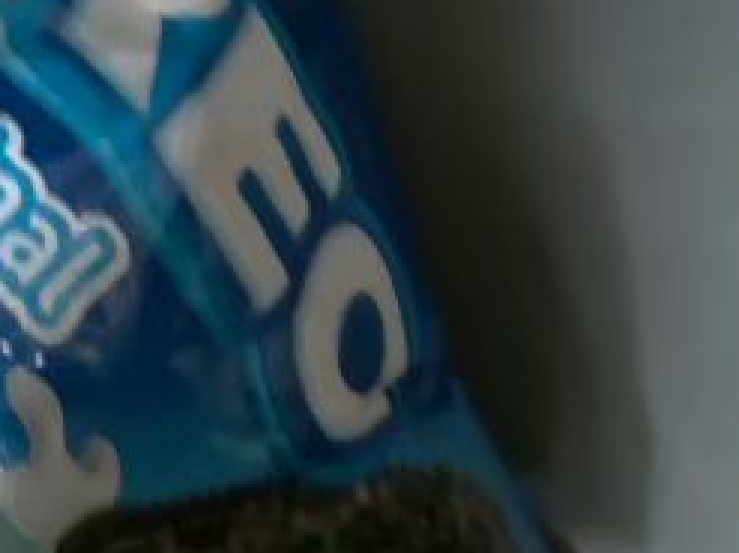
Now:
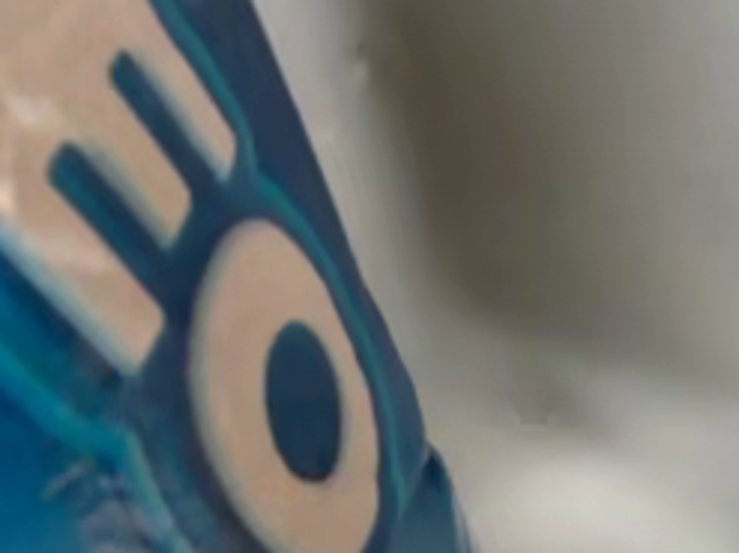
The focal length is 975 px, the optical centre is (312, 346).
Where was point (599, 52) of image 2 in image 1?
[627, 267]
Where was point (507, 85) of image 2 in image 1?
[528, 296]
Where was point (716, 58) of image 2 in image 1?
out of view
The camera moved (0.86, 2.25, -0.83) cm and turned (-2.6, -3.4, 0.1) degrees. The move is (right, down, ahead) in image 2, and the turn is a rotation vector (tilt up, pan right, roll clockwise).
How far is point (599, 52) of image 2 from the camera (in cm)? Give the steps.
In image 1: (627, 267)
Lens distortion: small
Without the rotation = (627, 267) rotated by (2.6, 3.4, -0.1) degrees = (694, 219)
Parallax in y = 219 - 52 = 167 px
Pixels from centre = 219 - 346 = -127 px
Depth = (focal length × move down - pixels from centre × move ahead) / parallax = (975 × 2.25 - (-127) × (-0.83)) / 167 = (2193.75 - 105.41) / 167 = 2088.34 / 167 = 12.5 cm
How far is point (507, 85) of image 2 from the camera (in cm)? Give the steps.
In image 1: (528, 296)
Lens distortion: small
Without the rotation = (528, 296) rotated by (2.6, 3.4, -0.1) degrees = (590, 250)
Parallax in y = 250 - 85 = 165 px
Pixels from centre = 250 - 346 = -96 px
Depth = (focal length × move down - pixels from centre × move ahead) / parallax = (975 × 2.25 - (-96) × (-0.83)) / 165 = (2193.75 - 79.68) / 165 = 2114.07 / 165 = 12.8 cm
